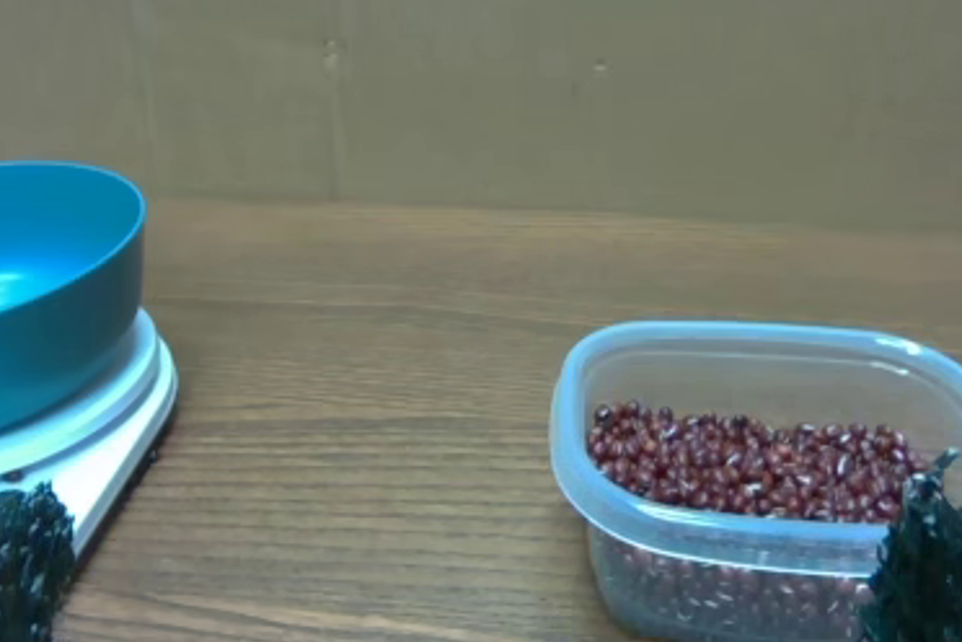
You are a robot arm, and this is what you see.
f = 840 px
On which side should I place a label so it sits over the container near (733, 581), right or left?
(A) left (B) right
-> B
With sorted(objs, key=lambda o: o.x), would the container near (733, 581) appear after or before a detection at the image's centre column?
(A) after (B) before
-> A
